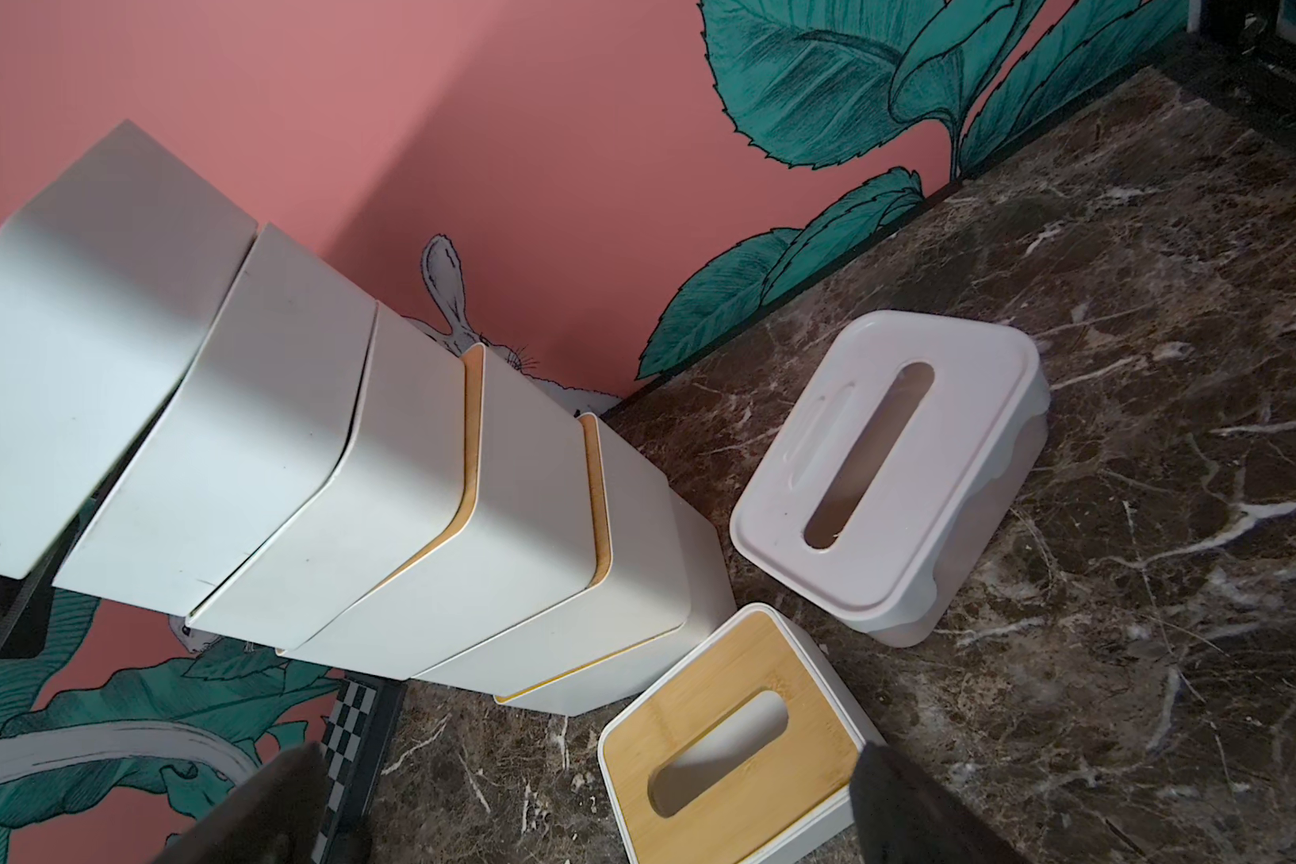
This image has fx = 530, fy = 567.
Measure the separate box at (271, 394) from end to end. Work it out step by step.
Physical size: about 18.9 cm
Opposite edges: (144, 607), (342, 276)
Size in pixels = sqrt((342 - 144)^2 + (607 - 276)^2) = 386 px
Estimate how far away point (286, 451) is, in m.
0.213
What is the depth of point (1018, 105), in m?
0.443
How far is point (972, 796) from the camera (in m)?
0.309
